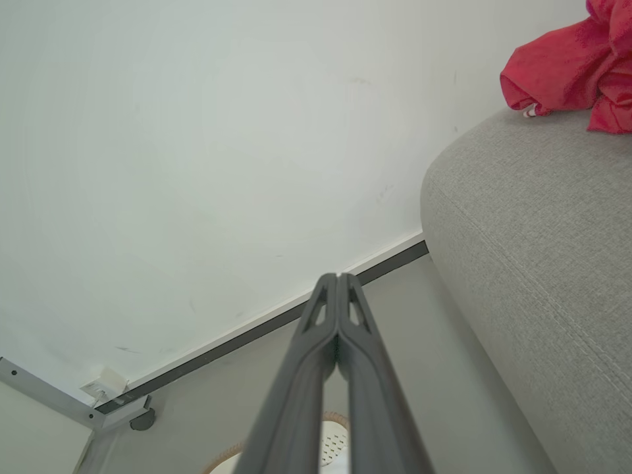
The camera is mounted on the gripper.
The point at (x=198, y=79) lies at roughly 0.608m from the camera.
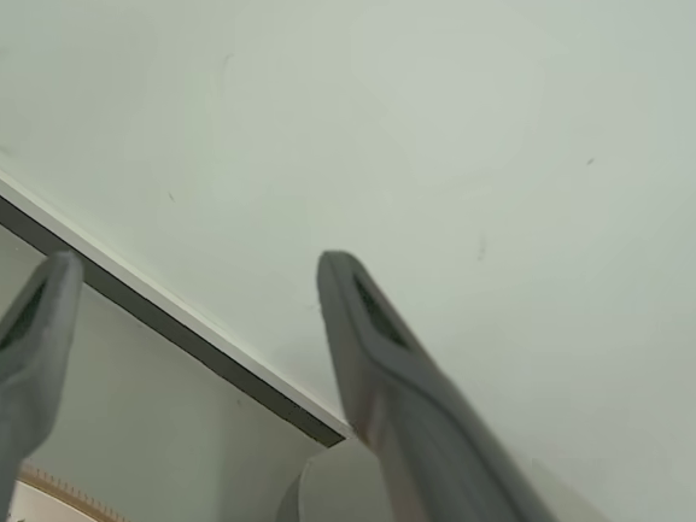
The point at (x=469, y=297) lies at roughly 0.913m from the camera.
